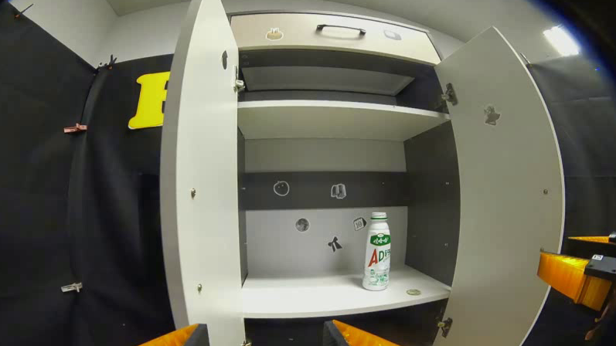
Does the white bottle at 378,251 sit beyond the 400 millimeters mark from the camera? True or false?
true

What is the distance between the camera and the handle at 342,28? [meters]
~0.547 meters

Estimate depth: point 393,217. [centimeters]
~75.3 centimeters

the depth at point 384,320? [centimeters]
~65.1 centimeters

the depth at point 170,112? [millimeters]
~176 millimeters

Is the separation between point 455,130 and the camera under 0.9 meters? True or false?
true

